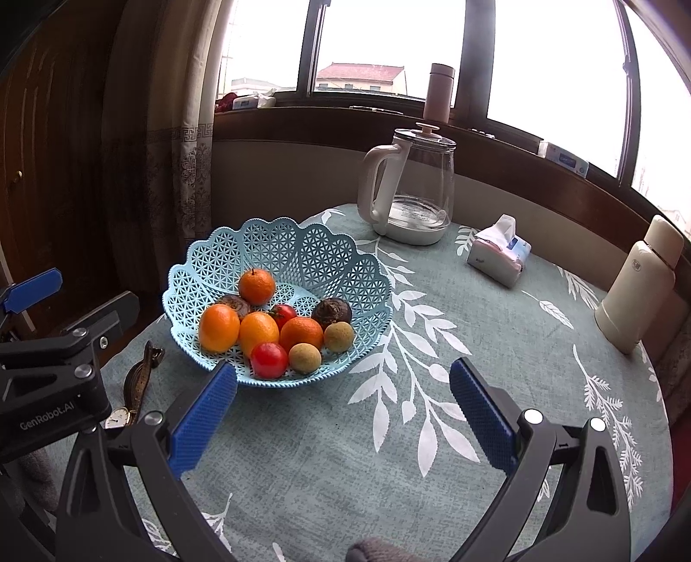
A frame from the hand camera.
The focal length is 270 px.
**Question:** Which one is closer up, the surface at (431, 304) or the surface at (288, 496)?
**Answer:** the surface at (288, 496)

**Question:** From the surface at (445, 355), how far is the lattice basket at pixel (298, 246)?
**Answer:** ~213 mm

**Question:** From the camera's point of view, which is nearer: the surface at (354, 370) or the surface at (309, 275)?
**Answer:** the surface at (354, 370)

